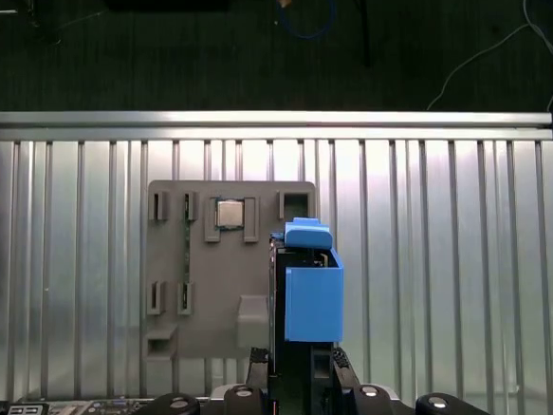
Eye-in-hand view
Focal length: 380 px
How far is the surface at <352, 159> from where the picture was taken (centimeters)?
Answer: Depth: 48.1 centimetres.
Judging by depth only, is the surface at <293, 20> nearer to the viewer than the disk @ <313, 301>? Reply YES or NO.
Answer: NO
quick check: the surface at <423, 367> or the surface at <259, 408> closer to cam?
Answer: It's the surface at <259, 408>.
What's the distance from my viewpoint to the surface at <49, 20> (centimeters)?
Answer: Its depth is about 129.3 centimetres.
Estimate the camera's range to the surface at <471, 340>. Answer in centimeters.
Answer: 47.6 centimetres or so.
